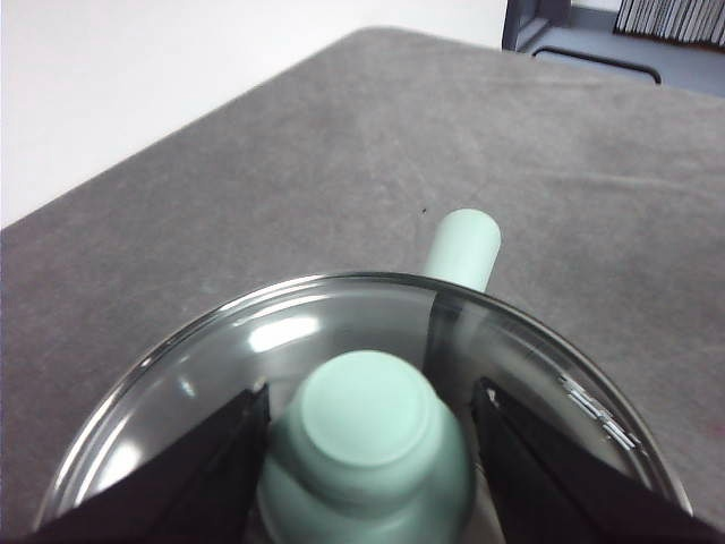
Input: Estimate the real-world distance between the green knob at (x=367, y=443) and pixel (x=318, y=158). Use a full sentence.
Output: Between the green knob at (x=367, y=443) and pixel (x=318, y=158), the distance is 44.1 cm.
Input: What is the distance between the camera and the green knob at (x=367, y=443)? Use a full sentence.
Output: From where the picture was taken, the green knob at (x=367, y=443) is about 10.0 cm away.
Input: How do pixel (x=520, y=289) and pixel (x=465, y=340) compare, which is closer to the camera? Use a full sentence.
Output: For pixel (x=520, y=289) versus pixel (x=465, y=340), closer to the camera is pixel (x=465, y=340).
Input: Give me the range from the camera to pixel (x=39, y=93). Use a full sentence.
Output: The z-distance from the camera to pixel (x=39, y=93) is 42.2 cm.
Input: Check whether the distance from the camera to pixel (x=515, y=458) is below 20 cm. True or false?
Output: true
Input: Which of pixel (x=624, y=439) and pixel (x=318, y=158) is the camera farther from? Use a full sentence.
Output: Depth comparison of pixel (x=624, y=439) and pixel (x=318, y=158): the farther is pixel (x=318, y=158).
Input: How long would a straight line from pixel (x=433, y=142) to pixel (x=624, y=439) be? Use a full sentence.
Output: A straight line from pixel (x=433, y=142) to pixel (x=624, y=439) would be 42.9 cm long.
